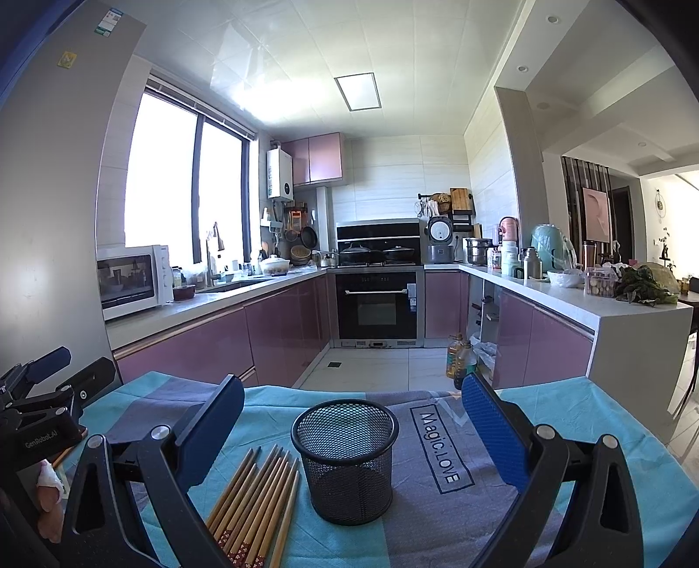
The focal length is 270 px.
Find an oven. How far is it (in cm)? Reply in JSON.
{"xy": [379, 302], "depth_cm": 239.7}
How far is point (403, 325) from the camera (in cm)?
239.7
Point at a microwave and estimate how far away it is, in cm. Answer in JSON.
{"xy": [134, 277], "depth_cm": 71.8}
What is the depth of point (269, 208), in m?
2.345
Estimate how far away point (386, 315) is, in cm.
241.1
